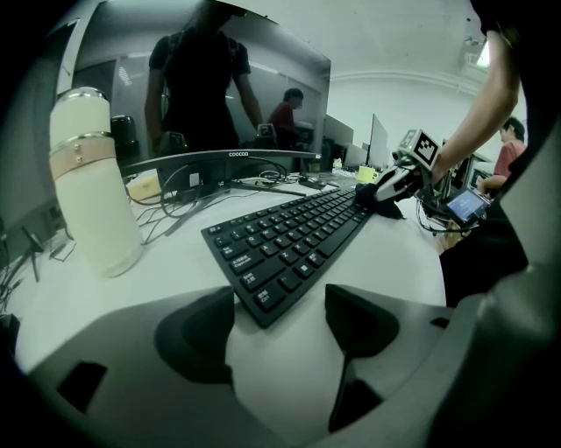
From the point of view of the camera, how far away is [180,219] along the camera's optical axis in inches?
8.12

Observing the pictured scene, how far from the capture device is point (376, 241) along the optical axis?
194 mm

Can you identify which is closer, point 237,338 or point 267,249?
point 237,338

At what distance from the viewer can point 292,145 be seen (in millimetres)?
343

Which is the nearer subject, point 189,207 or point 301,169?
point 189,207

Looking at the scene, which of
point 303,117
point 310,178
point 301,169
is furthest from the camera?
point 301,169

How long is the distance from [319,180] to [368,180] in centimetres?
45.0

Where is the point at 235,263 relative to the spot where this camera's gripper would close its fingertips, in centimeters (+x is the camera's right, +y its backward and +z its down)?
(-4.8, 0.0, -1.7)

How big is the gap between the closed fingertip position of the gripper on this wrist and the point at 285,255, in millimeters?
27

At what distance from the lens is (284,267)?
0.381 ft

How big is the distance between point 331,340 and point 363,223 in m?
0.20

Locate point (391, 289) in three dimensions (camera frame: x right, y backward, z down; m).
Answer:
(0.125, -0.114, 0.075)

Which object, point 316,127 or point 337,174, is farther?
point 337,174

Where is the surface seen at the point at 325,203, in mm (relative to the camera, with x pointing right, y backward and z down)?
(88, -251, -38)

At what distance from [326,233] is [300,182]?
360mm

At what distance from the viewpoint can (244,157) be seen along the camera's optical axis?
0.894 ft

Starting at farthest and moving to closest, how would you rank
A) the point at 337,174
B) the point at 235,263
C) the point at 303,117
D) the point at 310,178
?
1. the point at 337,174
2. the point at 310,178
3. the point at 303,117
4. the point at 235,263

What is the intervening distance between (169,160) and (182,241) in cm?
14.6

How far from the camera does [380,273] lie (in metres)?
0.14

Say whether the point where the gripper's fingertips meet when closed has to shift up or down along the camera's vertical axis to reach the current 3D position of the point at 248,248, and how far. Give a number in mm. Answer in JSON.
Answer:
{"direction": "up", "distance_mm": 27}

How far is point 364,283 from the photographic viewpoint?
0.407 feet

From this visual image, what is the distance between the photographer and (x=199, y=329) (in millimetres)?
42

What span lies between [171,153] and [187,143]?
0.04m

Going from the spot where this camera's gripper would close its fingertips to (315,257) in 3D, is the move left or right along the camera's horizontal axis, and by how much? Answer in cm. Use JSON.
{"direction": "right", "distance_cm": 2.7}

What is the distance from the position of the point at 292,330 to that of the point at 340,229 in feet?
0.48

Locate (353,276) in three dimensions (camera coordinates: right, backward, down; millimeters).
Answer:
(82, -132, 61)

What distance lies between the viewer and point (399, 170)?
231mm
